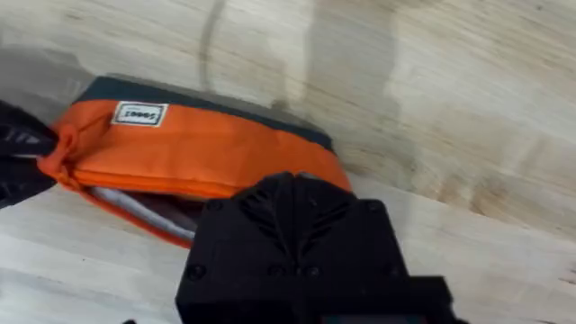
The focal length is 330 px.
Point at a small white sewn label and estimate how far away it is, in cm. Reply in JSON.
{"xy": [140, 113], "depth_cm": 24.1}
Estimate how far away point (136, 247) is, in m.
0.346
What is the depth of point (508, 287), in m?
0.356
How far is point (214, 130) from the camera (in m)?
0.236
